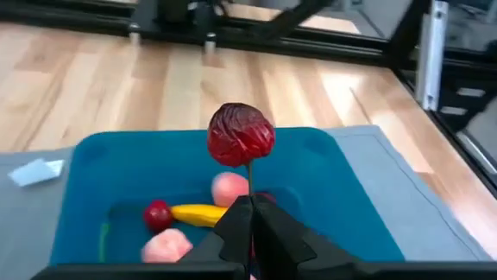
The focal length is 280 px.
Question: At what distance from the camera does the small pale scrap appear?
Answer: around 231 mm

Question: Would you say the dark red toy fruit or the tupperware is farther from the camera?
Answer: the tupperware

Question: Could you tell me the width of the small pale scrap?
Answer: around 19 mm

